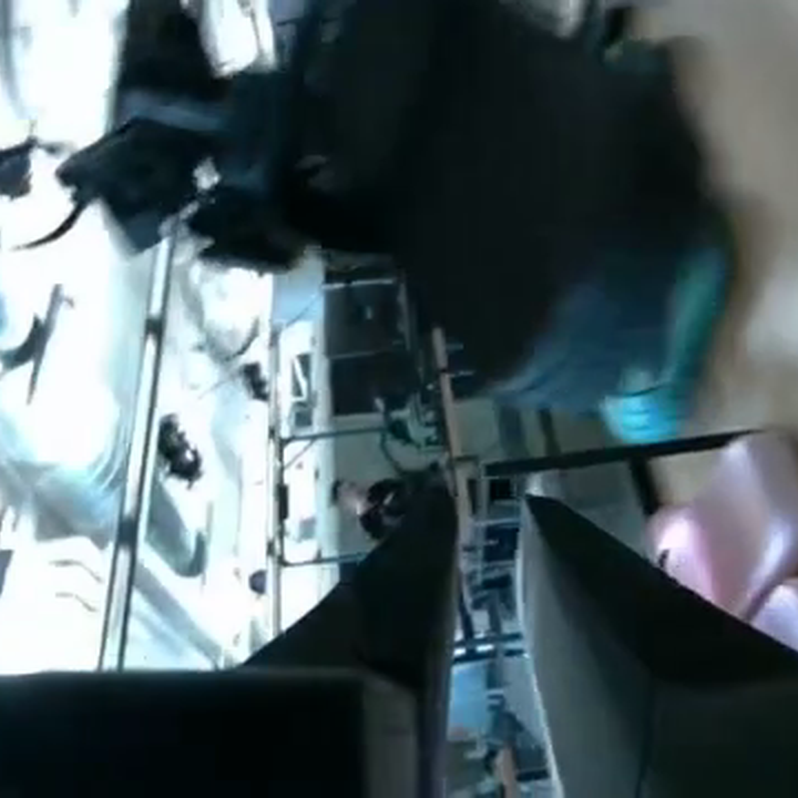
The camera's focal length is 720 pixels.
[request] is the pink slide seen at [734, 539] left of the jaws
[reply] no
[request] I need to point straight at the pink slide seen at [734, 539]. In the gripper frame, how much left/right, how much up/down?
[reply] 18.1 cm right / 18.0 cm down
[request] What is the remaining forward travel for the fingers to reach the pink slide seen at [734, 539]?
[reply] approximately 30.4 cm
